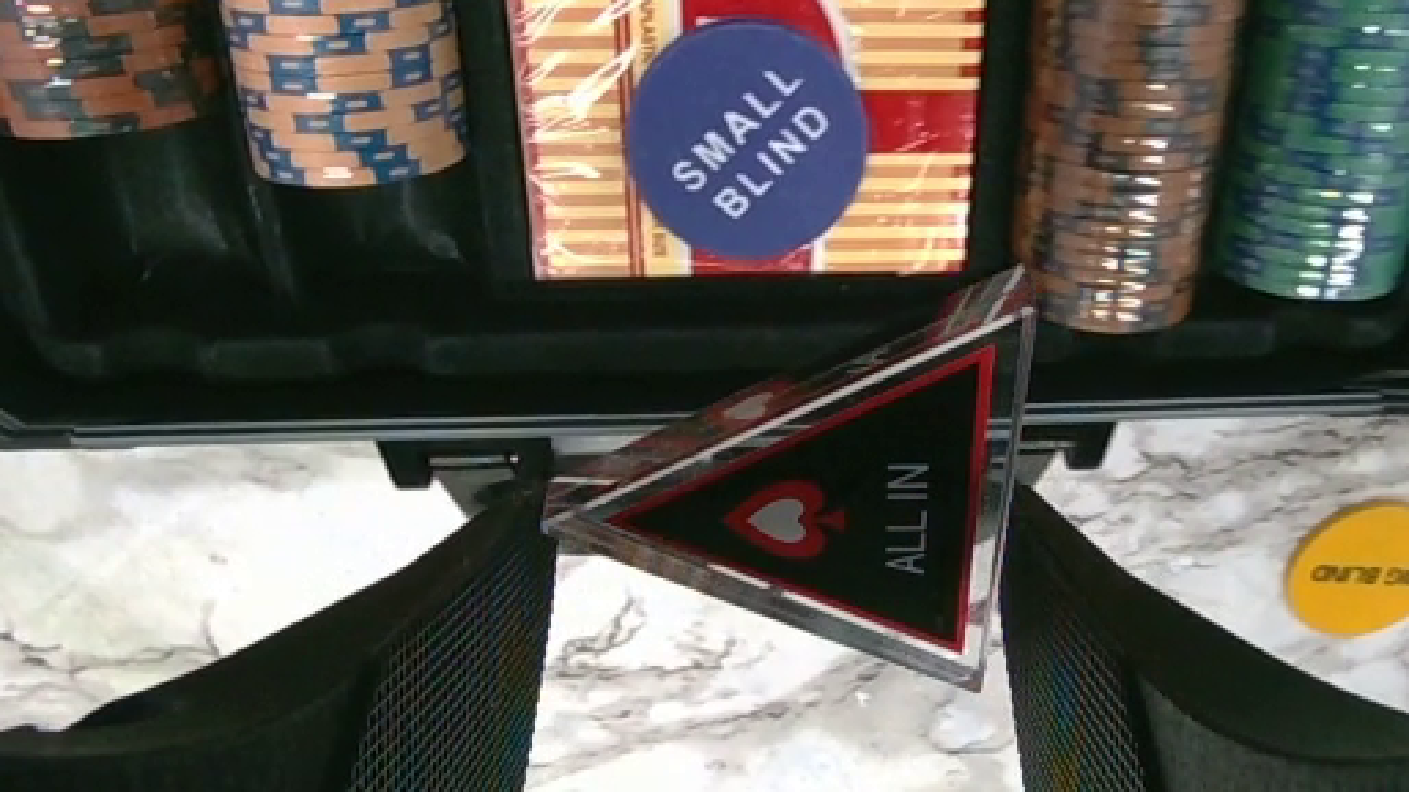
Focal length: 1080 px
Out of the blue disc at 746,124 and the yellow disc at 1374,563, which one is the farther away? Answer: The yellow disc
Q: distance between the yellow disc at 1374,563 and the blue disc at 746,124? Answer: 230 millimetres
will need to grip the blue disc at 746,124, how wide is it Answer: 47 millimetres
